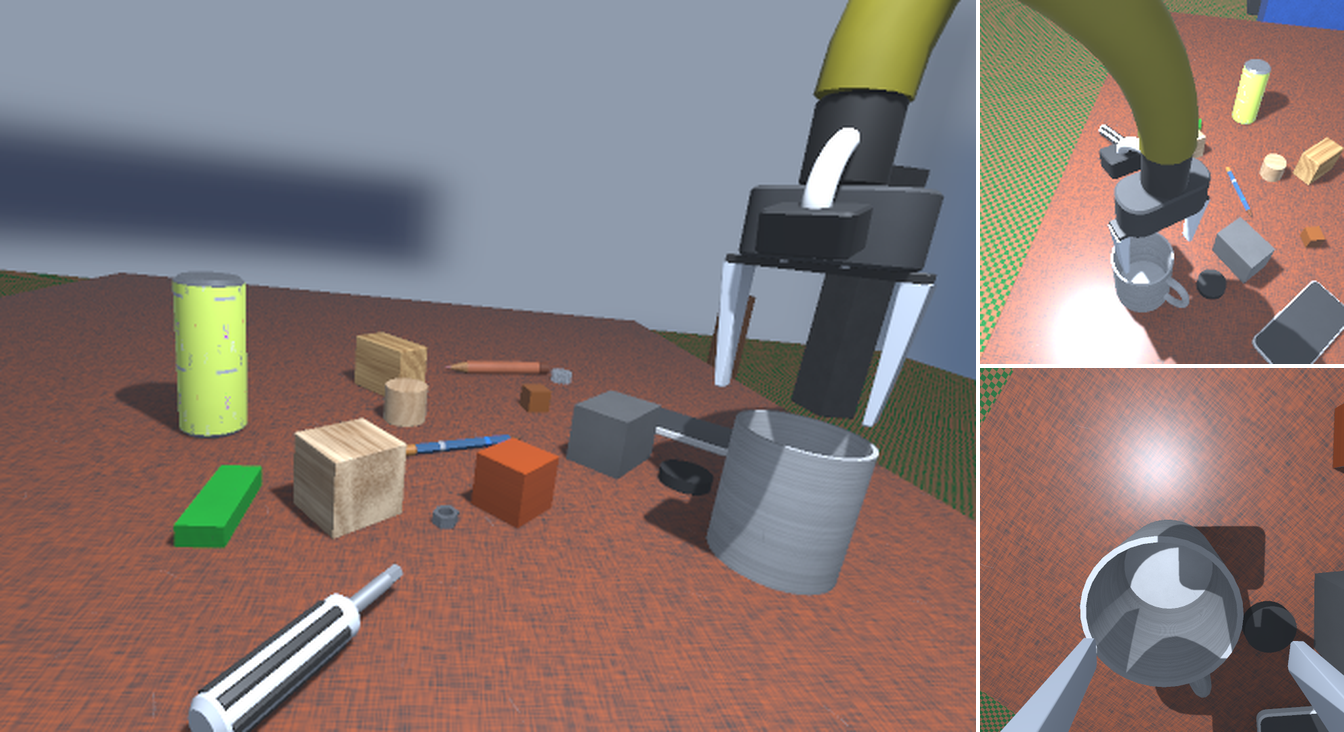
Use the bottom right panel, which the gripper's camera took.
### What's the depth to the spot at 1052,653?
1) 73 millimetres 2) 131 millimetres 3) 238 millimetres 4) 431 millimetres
3)

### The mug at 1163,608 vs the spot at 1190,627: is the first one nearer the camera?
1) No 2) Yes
1)

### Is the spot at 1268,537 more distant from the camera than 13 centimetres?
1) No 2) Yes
2)

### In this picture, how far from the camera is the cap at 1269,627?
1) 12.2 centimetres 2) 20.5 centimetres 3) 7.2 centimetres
2)

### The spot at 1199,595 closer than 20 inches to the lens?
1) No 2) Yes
2)

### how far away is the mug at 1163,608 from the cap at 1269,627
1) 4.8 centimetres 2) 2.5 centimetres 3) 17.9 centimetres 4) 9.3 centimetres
4)

